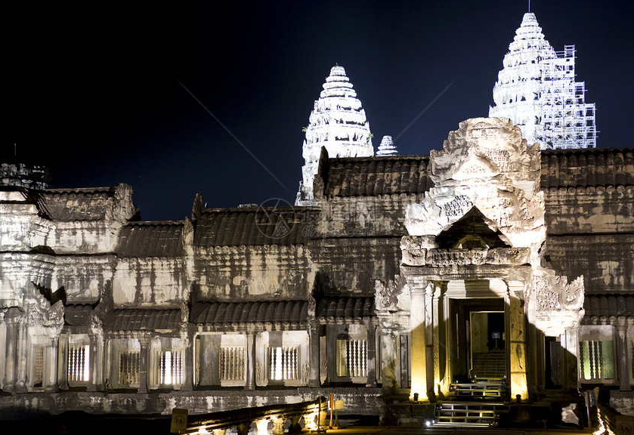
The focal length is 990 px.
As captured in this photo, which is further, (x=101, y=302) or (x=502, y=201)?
(x=101, y=302)

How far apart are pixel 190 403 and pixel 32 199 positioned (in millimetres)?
10137

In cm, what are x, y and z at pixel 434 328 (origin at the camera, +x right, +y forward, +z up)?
(336, 2825, -318)

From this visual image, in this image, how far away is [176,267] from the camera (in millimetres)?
37901

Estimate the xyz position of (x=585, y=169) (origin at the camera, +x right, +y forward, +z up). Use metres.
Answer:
(9.40, 34.72, 1.68)

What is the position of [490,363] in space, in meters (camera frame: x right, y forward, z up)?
(6.18, 35.24, -5.20)

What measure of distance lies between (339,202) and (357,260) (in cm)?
229

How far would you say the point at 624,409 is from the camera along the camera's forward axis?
105 feet

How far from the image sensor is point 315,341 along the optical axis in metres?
35.0

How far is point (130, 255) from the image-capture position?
38214mm

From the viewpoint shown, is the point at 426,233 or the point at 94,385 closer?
the point at 426,233

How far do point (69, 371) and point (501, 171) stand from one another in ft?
61.1

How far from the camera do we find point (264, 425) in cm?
2280

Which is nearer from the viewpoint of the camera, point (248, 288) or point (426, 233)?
point (426, 233)

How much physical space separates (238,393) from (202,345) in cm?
282

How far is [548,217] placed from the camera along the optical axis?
3460cm

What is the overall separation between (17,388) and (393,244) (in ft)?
48.8

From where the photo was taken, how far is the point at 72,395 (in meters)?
37.0

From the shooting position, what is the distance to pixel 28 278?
3743 cm

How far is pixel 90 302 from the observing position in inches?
1504

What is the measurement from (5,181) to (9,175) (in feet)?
1.44
